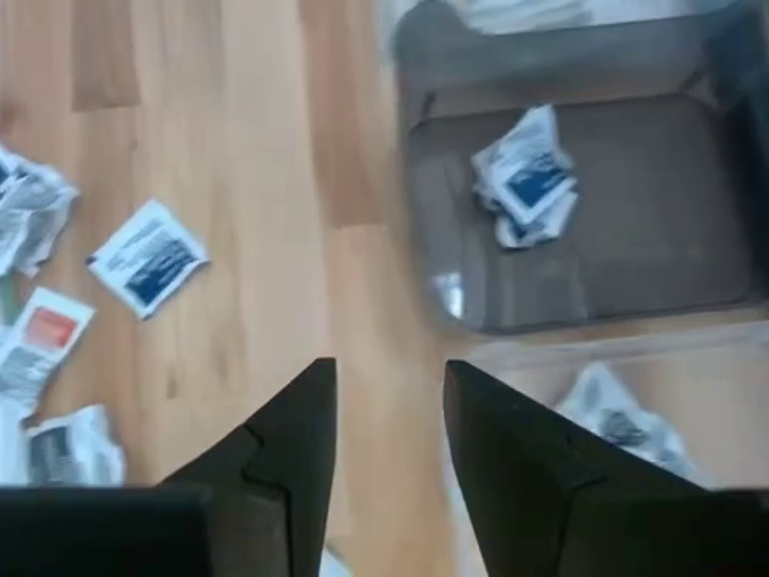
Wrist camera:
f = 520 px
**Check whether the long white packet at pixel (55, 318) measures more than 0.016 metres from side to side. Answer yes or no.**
Yes

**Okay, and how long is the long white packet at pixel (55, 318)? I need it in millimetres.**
Roughly 56 millimetres at its longest.

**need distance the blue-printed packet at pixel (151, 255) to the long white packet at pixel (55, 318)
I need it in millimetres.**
Around 56 millimetres.

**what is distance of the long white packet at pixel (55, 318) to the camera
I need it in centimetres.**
I'd estimate 25.8 centimetres.

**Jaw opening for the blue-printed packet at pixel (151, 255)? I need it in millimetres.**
48 millimetres wide.

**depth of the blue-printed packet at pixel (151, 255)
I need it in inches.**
10.5 inches or so.

